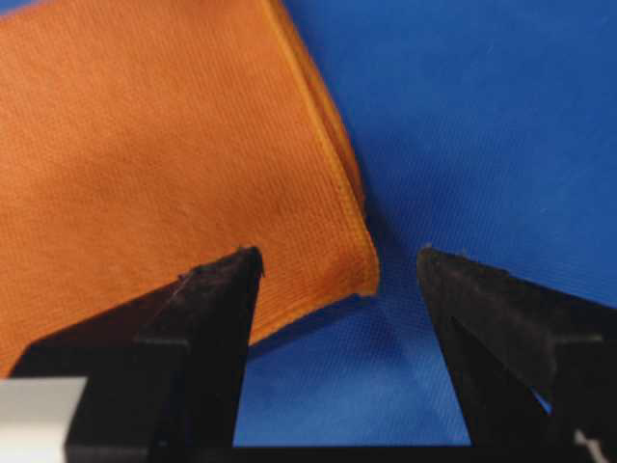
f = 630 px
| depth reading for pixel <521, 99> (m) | 0.225 |
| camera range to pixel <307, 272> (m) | 0.209 |
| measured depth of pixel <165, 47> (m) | 0.228 |
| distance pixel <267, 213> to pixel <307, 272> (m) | 0.025 |
